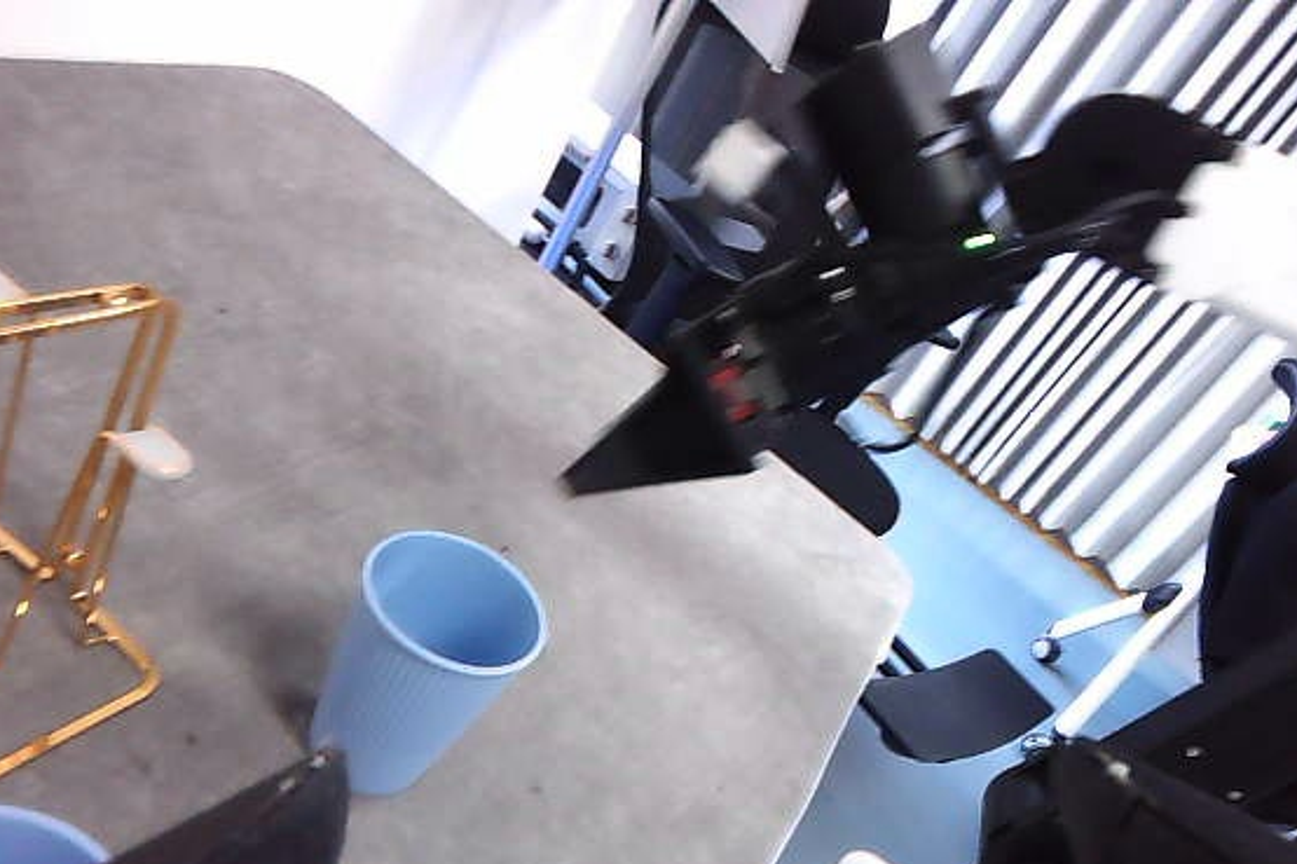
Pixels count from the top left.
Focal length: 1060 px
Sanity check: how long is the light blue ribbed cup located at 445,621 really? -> 0.120 m.
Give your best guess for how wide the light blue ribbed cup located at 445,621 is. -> 0.070 m.
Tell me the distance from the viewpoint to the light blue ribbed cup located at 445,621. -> 0.501 m.
